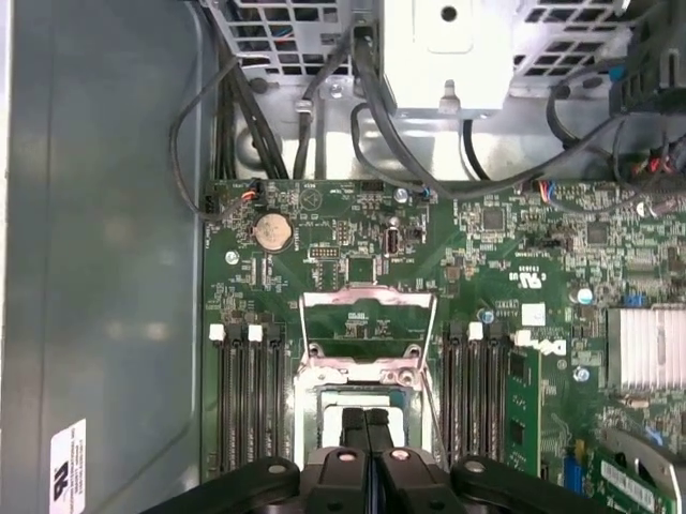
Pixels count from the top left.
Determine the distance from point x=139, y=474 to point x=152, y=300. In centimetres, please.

7.2 centimetres

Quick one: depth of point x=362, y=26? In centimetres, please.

17.9 centimetres

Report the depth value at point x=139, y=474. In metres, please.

0.173 metres

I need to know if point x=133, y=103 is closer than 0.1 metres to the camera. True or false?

false

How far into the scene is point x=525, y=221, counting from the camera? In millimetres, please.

237 millimetres

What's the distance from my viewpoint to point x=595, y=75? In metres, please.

0.242 metres

